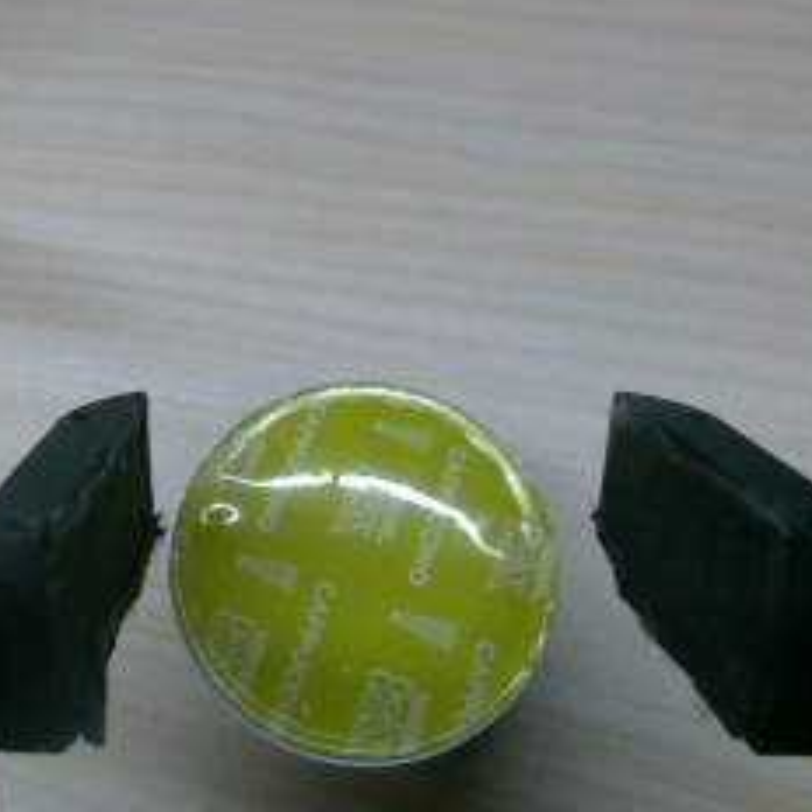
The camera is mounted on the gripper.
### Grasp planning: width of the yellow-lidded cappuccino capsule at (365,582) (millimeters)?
Around 49 mm across.

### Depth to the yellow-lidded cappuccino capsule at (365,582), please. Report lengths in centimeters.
About 10.0 cm.

